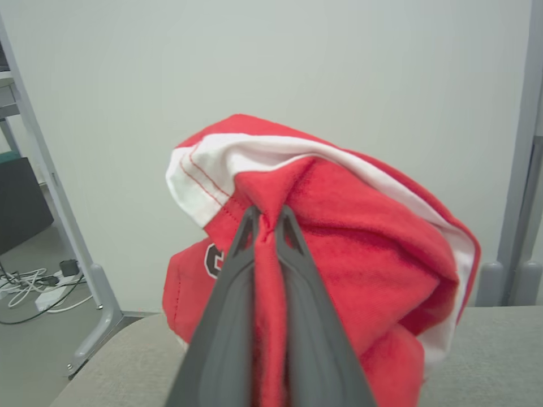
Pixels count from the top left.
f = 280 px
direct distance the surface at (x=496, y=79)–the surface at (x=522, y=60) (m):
0.044
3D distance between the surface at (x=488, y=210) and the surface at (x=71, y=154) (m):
0.896
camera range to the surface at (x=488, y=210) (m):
0.504
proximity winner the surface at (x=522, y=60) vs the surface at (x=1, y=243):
surface at (x=522, y=60)
